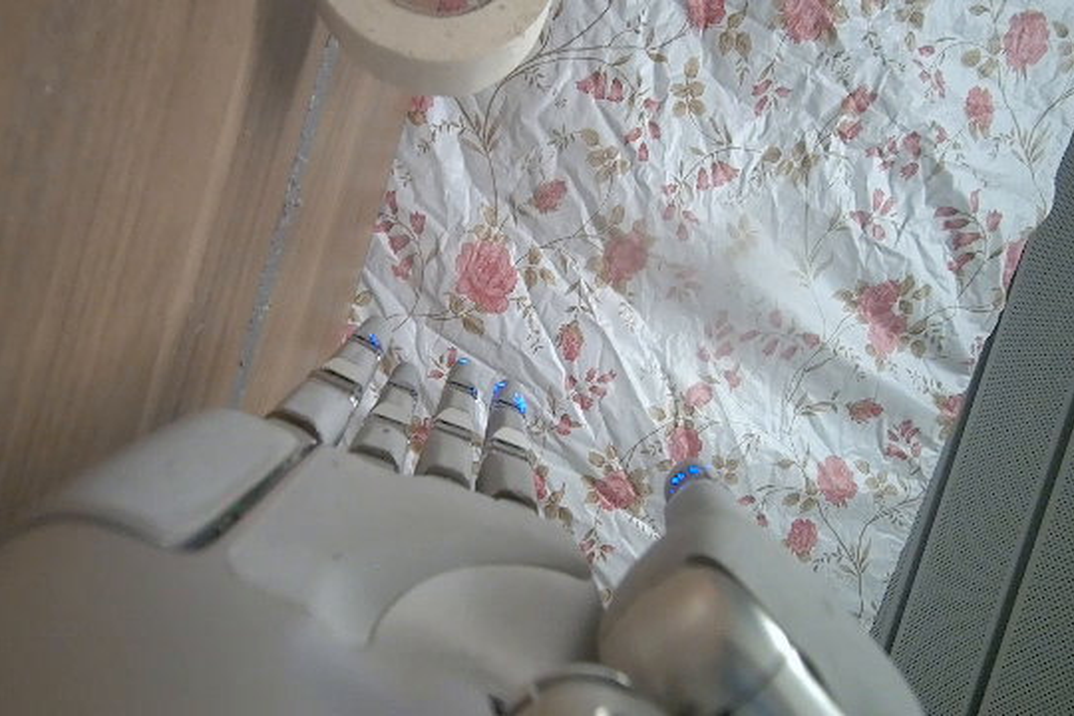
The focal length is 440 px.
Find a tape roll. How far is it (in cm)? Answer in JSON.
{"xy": [438, 52], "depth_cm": 17.9}
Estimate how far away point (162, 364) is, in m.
0.185
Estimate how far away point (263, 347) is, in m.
0.287
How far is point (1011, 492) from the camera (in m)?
1.029
